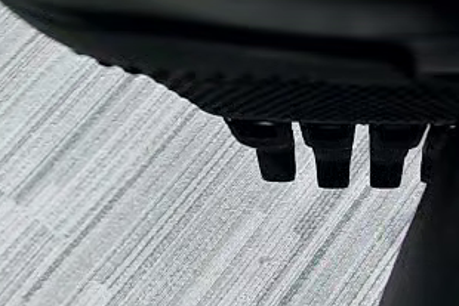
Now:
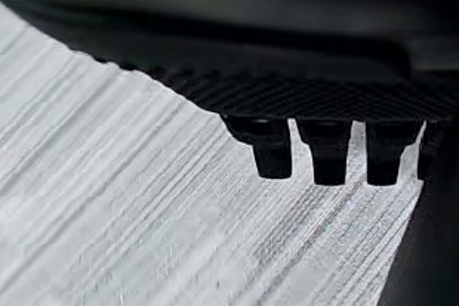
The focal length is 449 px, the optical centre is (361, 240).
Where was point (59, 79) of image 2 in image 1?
[86, 69]
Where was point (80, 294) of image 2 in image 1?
[127, 276]
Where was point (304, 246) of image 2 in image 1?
[345, 220]
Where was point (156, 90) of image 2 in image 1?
hidden
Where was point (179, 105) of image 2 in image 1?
hidden
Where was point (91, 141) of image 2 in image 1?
[123, 128]
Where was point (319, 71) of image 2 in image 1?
on the gripper
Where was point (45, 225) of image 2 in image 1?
[84, 211]
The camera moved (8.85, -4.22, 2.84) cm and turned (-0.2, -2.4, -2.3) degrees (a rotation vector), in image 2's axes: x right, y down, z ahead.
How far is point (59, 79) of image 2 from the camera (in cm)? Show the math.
Same point in image 1: (86, 69)
Lens distortion: small
With the camera's turn undone = (86, 69) rotated by (0.2, 2.4, 2.3) degrees = (118, 61)
Disparity in x = 118 - 59 = 59 px
Pixels from centre = 118 - 361 = -243 px
Depth = (focal length * move right - pixels from centre * move ahead) / disparity = (449 * 8.85 - (-243) * 2.84) / 59 = (3973.65 - (-690.12)) / 59 = 4663.77 / 59 = 79.0 cm
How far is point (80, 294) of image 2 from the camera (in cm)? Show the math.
Same point in image 1: (127, 276)
Lens distortion: small
With the camera's turn undone = (127, 276) rotated by (0.2, 2.4, 2.3) degrees = (149, 265)
Disparity in x = 149 - 80 = 69 px
Pixels from centre = 149 - 361 = -212 px
Depth = (focal length * move right - pixels from centre * move ahead) / disparity = (449 * 8.85 - (-212) * 2.84) / 69 = (3973.65 - (-602.08)) / 69 = 4575.73 / 69 = 66.3 cm
